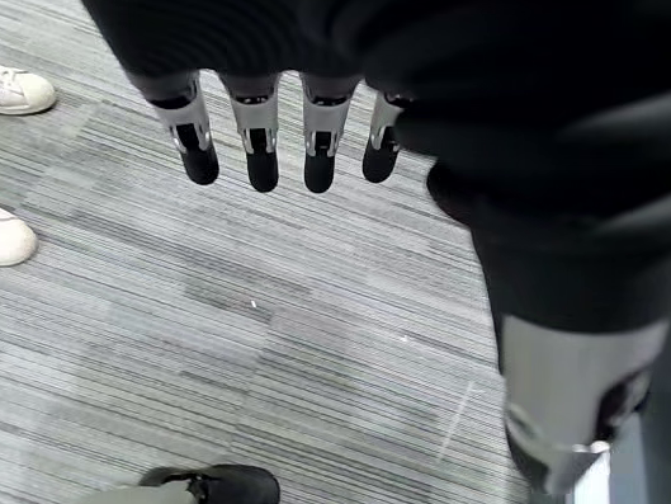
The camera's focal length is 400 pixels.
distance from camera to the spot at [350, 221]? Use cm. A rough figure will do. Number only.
77
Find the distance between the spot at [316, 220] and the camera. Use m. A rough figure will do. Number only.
0.75
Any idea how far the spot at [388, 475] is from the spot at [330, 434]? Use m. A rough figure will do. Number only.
0.10
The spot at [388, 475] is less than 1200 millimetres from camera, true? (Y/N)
Y
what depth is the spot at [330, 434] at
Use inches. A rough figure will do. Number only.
23
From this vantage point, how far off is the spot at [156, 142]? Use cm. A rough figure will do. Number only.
74
